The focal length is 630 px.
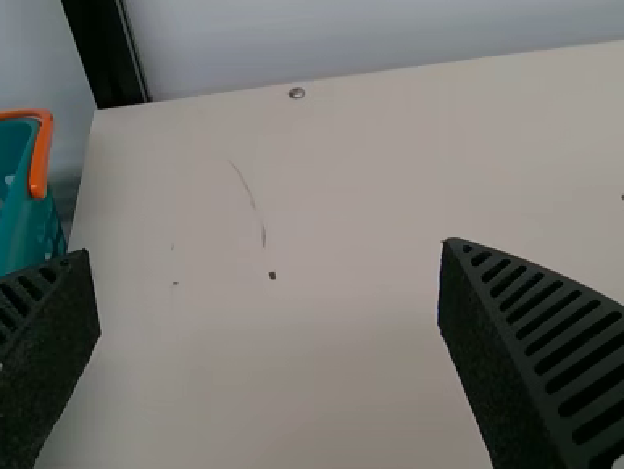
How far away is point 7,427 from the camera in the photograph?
0.318 ft

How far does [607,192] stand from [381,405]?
0.23m

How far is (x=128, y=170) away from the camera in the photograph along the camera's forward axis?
0.47 meters

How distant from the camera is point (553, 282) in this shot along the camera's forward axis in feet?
0.36

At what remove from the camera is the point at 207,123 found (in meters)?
0.50

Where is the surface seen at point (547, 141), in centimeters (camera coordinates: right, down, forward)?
(17.5, -6.9, 46.7)

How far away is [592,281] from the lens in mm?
373

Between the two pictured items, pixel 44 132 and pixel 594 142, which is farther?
pixel 594 142

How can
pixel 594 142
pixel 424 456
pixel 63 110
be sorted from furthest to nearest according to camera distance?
pixel 63 110 → pixel 594 142 → pixel 424 456

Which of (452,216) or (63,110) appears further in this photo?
(63,110)

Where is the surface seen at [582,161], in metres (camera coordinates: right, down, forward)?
(0.193, -0.052, 0.447)

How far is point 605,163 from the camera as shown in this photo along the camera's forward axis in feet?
1.46

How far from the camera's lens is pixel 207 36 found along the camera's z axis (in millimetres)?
555

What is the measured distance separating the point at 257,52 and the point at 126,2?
0.12m

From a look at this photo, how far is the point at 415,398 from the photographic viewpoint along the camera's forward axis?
0.32 meters

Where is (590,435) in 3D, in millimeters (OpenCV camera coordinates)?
(37, 27, 82)

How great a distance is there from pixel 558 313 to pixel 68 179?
20.76 inches

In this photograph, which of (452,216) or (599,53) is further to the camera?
(599,53)

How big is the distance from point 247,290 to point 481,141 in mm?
215

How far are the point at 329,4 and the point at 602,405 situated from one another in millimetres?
520

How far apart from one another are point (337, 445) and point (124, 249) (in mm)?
195

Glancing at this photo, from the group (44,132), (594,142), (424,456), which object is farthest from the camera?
(594,142)

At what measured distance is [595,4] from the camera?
58.6 cm
